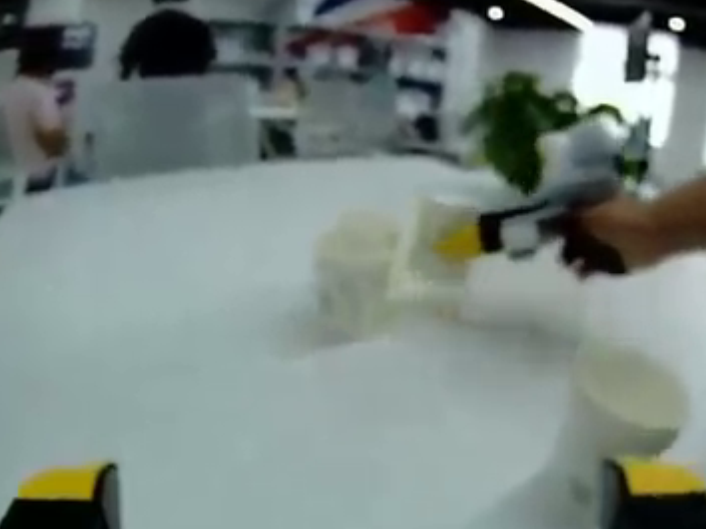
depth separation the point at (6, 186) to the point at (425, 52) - 4.10 m
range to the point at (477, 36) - 6.00 m
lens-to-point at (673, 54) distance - 3.74 m
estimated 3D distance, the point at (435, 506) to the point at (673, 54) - 6.02 m
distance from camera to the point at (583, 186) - 0.33 m
